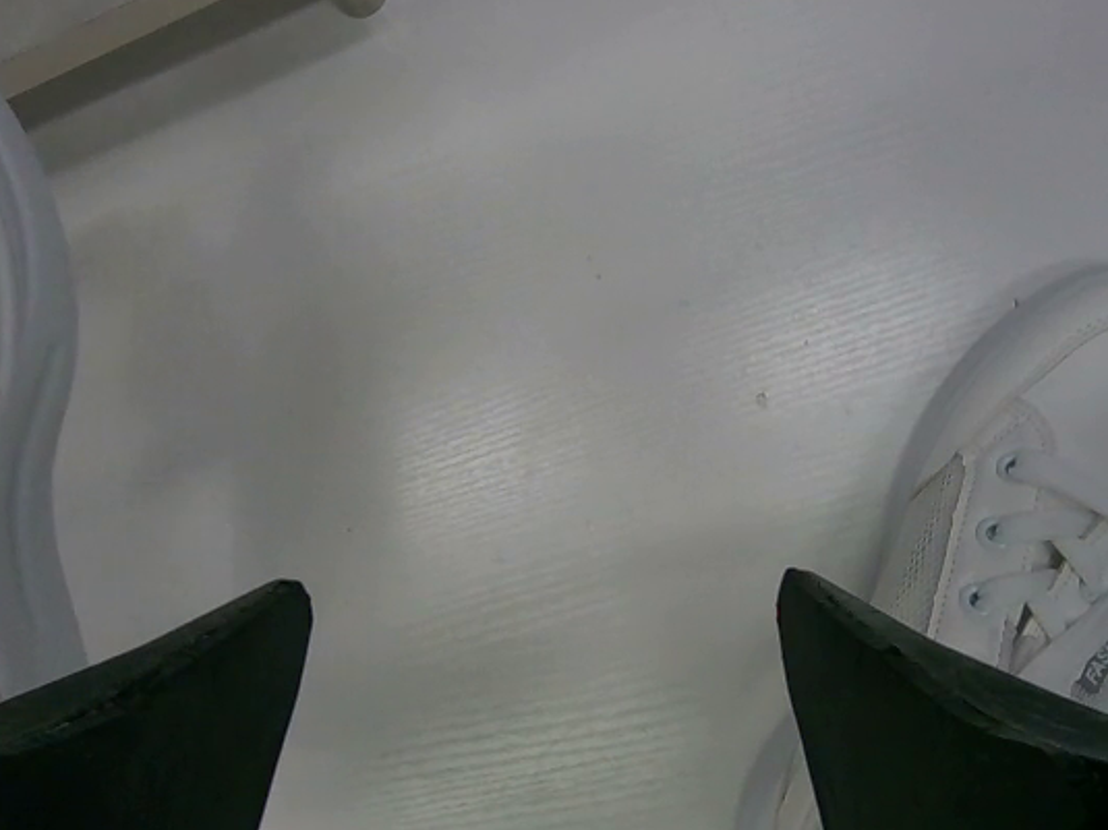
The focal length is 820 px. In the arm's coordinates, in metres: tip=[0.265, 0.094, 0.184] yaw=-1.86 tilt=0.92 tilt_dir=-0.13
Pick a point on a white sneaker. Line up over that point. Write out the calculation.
White sneaker: pixel (1059, 481)
Going straight down, the gripper lands at: (651, 552)
Gap right in the picture ≈ 0.120 m
Gap up in the picture ≈ 0.021 m
Picture right, in the arm's axes = (cos(yaw), sin(yaw)) = (cos(-1.86), sin(-1.86)) = (-0.285, -0.958)
Picture up, in the arm's axes = (-sin(yaw), cos(yaw)) = (0.958, -0.285)
Move = gap right × picture right + gap up × picture up = 0.120 × (-0.285, -0.958) + 0.021 × (0.958, -0.285) = (-0.014, -0.121) m
New position = tip + move = (0.265, 0.094) + (-0.014, -0.121) = (0.251, -0.027) m
Length of the move = √((-0.014)² + (-0.121)²) = 0.122 m
Lined up before moving (within 0.02 m)? 0.122 ≥ 0.02, so no
